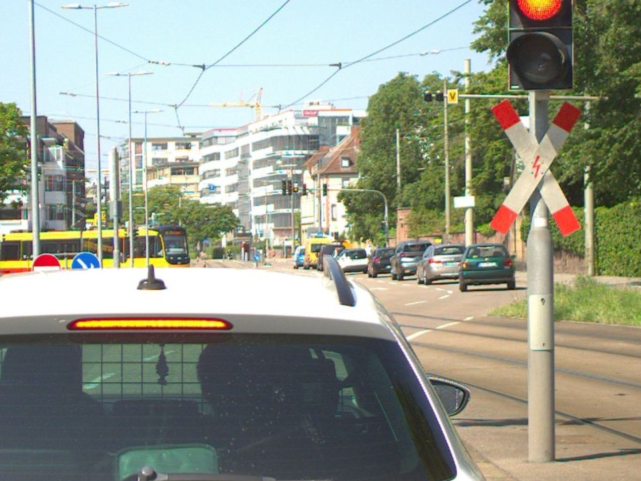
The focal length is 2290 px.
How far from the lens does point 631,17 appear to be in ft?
195

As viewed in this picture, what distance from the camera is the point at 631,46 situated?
196 ft

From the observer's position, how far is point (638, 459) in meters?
14.4

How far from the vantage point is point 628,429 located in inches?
661
